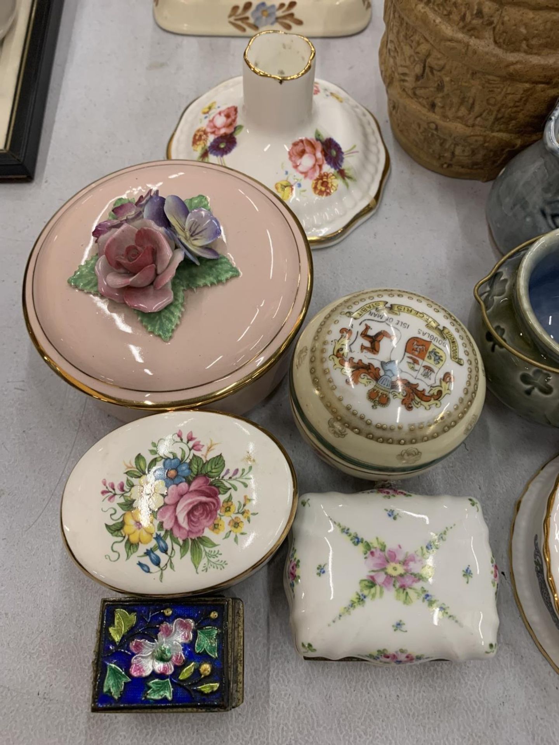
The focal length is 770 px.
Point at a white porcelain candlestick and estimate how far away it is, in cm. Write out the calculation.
Location: (290, 136)
Edges: (222, 83), (377, 205)
Size in pixels = sqrt((377 - 222)**2 + (205 - 83)**2) = 197 px
Actual size ~ 9.5 cm
Depth = focal length * actual size / size in pixels = 770 * 9.5 / 197 = 37.1 cm
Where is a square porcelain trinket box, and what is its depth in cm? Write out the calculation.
Location: (392, 578)
Edges: (286, 565), (496, 591)
Size in pixels = sqrt((496 - 286)**2 + (591 - 565)**2) = 212 px
Actual size ~ 7.7 cm
Depth = focal length * actual size / size in pixels = 770 * 7.7 / 212 = 28.0 cm
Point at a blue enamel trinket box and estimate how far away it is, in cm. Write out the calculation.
Location: (169, 655)
Edges: (94, 663), (242, 648)
Size in pixels = sqrt((242 - 94)**2 + (663 - 648)**2) = 149 px
Actual size ~ 5.2 cm
Depth = focal length * actual size / size in pixels = 770 * 5.2 / 149 = 26.9 cm
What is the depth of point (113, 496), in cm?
27.9
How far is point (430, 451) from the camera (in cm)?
28.3
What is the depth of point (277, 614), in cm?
31.4
